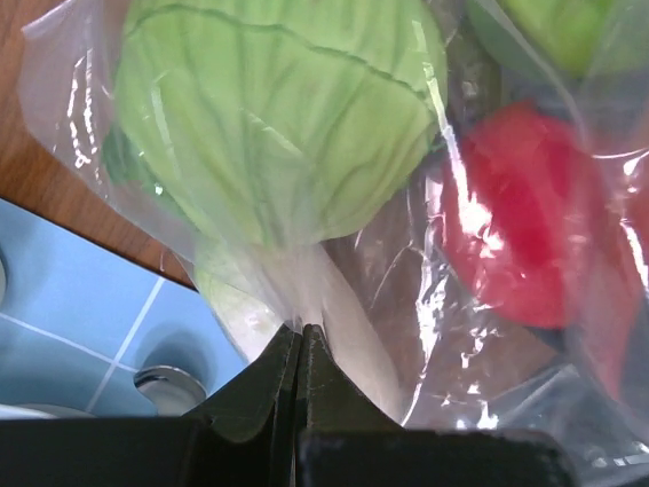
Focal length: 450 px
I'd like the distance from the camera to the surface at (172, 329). 25 cm
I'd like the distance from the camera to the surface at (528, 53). 18 cm
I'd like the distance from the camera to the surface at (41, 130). 19 cm
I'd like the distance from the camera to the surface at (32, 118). 19 cm
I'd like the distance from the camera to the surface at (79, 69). 18 cm
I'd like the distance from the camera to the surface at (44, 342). 25 cm
